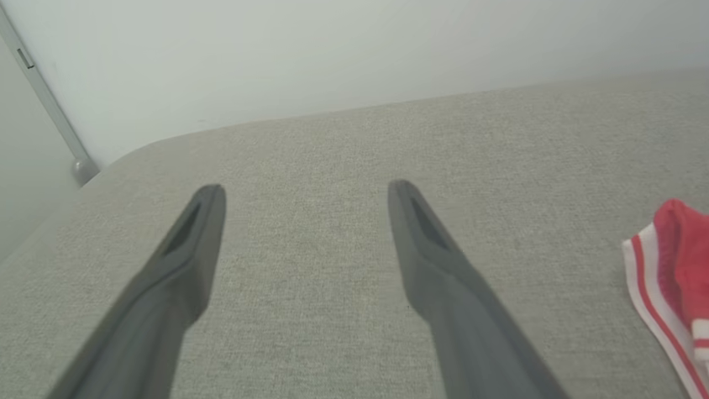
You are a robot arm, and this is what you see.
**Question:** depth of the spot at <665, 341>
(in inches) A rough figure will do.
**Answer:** 8

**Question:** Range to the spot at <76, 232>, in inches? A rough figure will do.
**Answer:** 14

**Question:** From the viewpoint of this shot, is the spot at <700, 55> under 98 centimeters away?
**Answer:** yep

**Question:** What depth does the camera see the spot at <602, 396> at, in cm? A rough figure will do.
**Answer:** 18

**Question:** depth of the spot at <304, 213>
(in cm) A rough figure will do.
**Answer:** 31

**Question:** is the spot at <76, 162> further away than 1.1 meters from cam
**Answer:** nope

